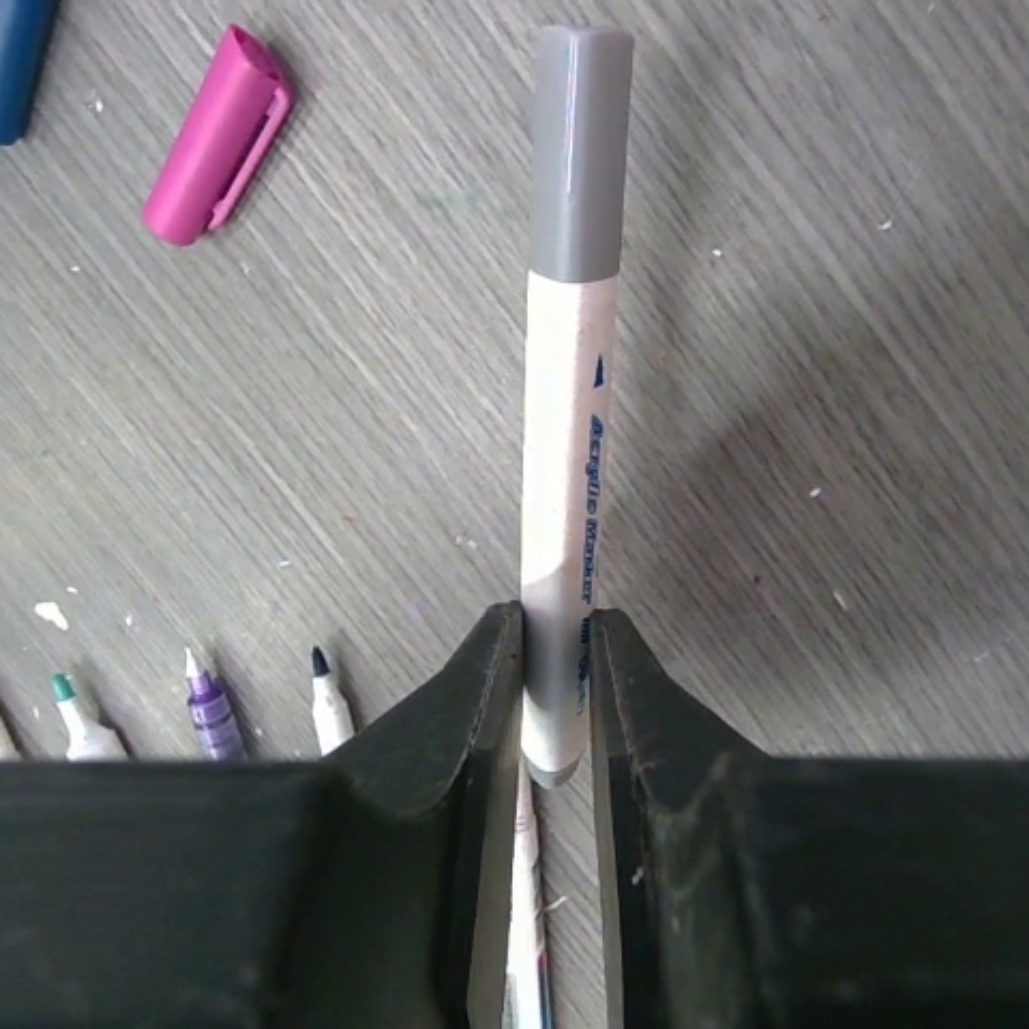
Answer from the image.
How long is the magenta cap seen at [245, 97] in actual size in m?
0.04m.
Between the magenta cap seen at [245, 97] and the grey cap seen at [584, 73], how far is it in m?
0.08m.
Camera distance of the grey cap seen at [584, 73] in m?
0.10m.
